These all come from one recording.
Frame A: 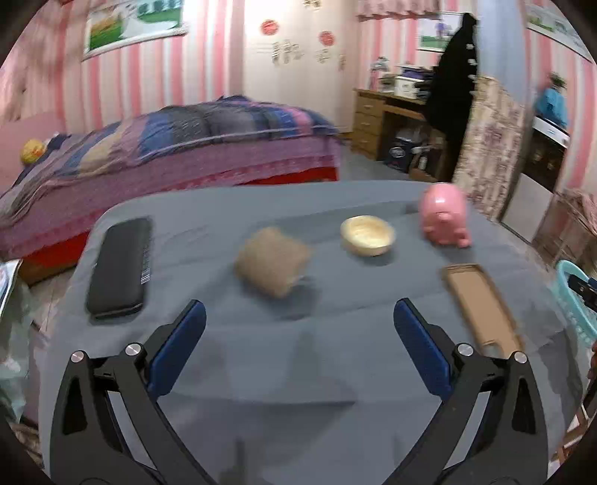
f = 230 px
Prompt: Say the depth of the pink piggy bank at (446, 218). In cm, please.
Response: 25.6

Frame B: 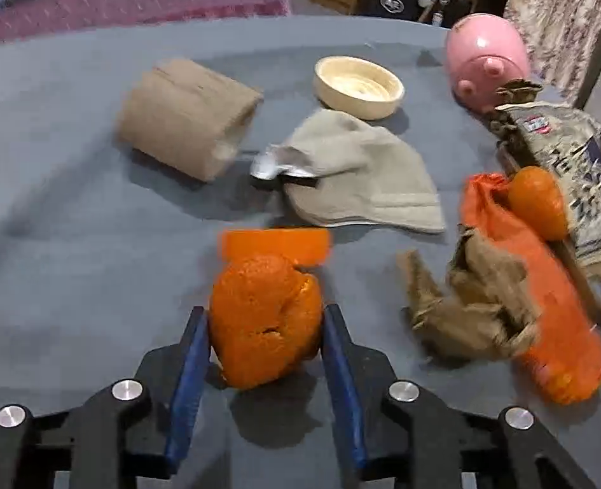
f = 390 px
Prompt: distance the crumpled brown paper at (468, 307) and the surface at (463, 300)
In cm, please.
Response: 0.4

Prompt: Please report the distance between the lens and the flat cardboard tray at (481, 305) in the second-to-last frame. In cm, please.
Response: 19.7

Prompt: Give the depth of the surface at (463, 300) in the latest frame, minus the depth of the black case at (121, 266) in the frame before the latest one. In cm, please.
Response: -7.4

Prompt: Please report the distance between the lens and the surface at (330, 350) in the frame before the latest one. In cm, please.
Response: 17.2

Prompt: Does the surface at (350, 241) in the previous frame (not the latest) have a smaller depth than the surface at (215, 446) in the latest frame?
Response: No.

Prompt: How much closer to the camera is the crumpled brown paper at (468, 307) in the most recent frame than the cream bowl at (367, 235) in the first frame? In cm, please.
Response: 15.8

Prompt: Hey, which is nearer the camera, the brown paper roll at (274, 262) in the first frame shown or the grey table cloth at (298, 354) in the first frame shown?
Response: grey table cloth

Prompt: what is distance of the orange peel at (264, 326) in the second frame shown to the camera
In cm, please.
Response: 10.6

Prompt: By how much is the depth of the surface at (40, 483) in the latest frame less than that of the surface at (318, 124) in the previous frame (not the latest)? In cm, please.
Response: 105.6

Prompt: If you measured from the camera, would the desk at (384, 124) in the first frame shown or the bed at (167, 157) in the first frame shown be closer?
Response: bed

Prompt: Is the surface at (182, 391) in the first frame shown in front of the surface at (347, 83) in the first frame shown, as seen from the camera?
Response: Yes.

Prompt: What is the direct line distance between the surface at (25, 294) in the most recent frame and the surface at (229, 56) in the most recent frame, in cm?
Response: 20.1

